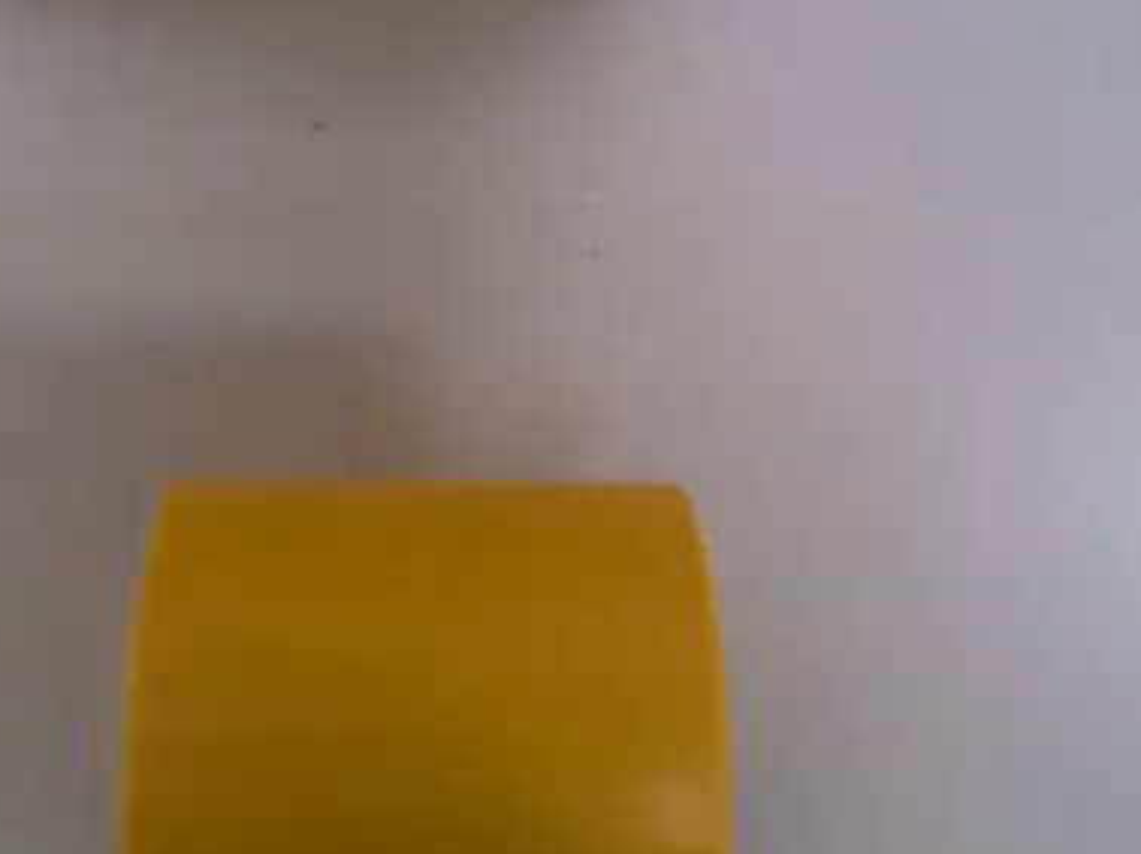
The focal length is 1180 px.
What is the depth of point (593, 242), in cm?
8.6
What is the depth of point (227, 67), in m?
0.082
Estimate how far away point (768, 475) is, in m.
0.092
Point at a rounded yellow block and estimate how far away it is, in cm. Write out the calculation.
Pixel: (424, 725)
Opposite edges: (122, 841), (728, 841)
Apparent size = 728 - 122 = 606 px
Real size ~ 3.4 cm
Distance = focal length * real size / apparent size = 1180 * 3.4 / 606 = 6.6 cm
